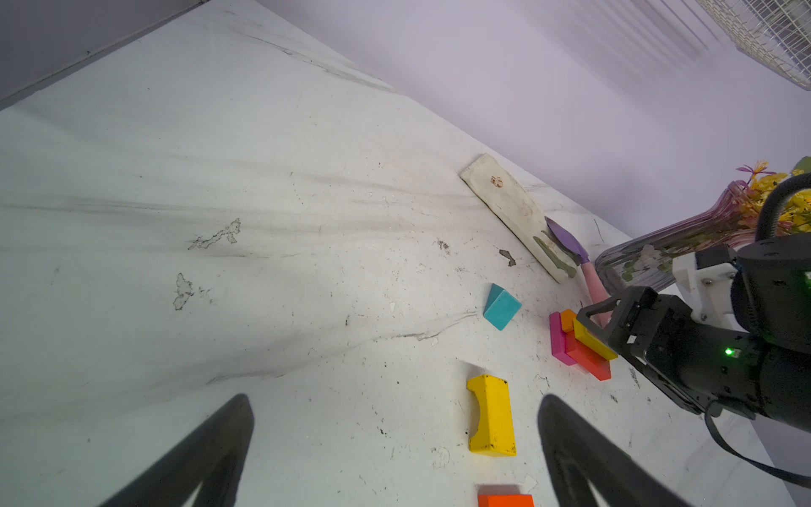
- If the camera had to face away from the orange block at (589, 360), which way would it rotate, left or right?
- Left
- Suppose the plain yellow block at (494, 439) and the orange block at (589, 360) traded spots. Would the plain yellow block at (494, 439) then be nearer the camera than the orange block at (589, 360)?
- No
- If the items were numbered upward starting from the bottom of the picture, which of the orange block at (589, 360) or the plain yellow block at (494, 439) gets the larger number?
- The orange block
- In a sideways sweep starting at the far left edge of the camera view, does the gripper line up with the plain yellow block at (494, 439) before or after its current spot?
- After
